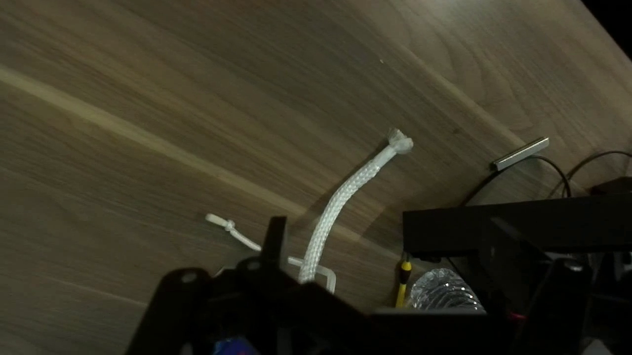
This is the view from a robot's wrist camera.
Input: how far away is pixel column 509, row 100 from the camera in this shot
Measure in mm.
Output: 339
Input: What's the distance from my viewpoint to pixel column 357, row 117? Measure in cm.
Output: 31.6
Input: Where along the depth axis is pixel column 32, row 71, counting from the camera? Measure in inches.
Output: 9.9
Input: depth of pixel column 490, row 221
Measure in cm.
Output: 15.4
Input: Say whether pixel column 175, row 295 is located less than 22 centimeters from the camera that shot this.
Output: Yes.
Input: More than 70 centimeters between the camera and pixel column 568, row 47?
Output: No.
